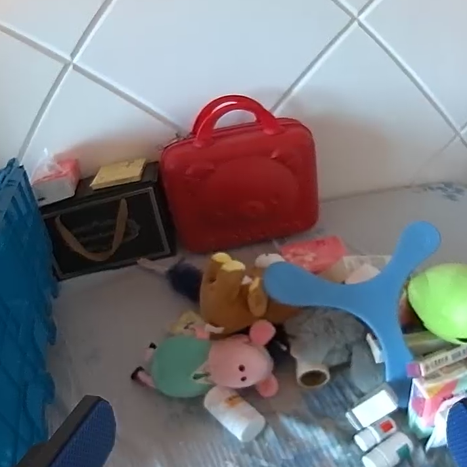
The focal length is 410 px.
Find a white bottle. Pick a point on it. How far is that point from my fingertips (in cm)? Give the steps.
Where the fingertips would meet: pixel (280, 386), depth ≈ 13.1 cm
White bottle: pixel (232, 412), depth ≈ 50.0 cm
Forward = object depth - fingertip depth = 50.0 - 13.1 = 36.9 cm
Right of the fingertips ≈ -6.2 cm
Down from the fingertips ≈ 13.4 cm
Straight-line distance = √(forward² + right² + down²) = √(36.9² + (-6.2)² + 13.4²) = 39.7 cm
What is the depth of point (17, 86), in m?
0.630
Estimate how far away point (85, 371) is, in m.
0.612
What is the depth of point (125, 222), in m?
0.759
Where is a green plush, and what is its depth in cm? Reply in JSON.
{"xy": [462, 302], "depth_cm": 46.6}
